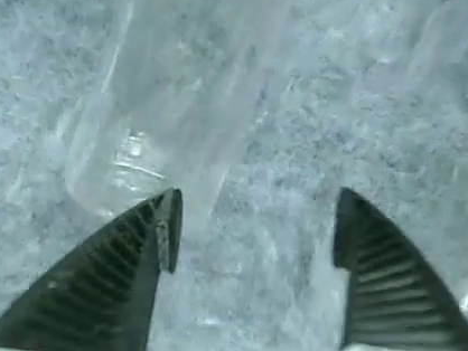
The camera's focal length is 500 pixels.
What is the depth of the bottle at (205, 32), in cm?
15.0
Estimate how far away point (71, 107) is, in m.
0.154
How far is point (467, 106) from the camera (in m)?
0.157
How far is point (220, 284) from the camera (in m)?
0.162
